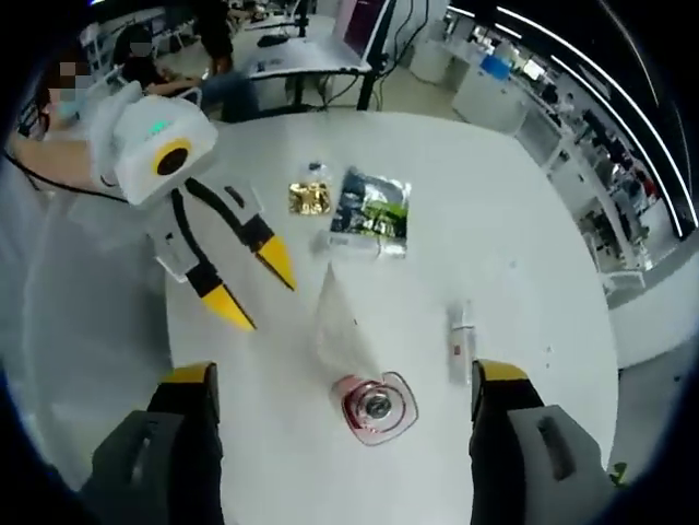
Operator: Give me the range from the camera to the spot at pixel (x=466, y=242).
Robot: Depth: 37.7 centimetres.
Operator: What's the 3D distance the gold packet at (x=311, y=197) to the red label at (x=461, y=339)?
Robot: Best guess: 30.8 centimetres.
Operator: The spot at pixel (x=483, y=291) from the dark green sachet at (x=371, y=213), distance?
Robot: It comes to 22.9 centimetres.
Operator: what depth is the red label at (x=461, y=339) at
Robot: The red label at (x=461, y=339) sits about 27.4 centimetres away.
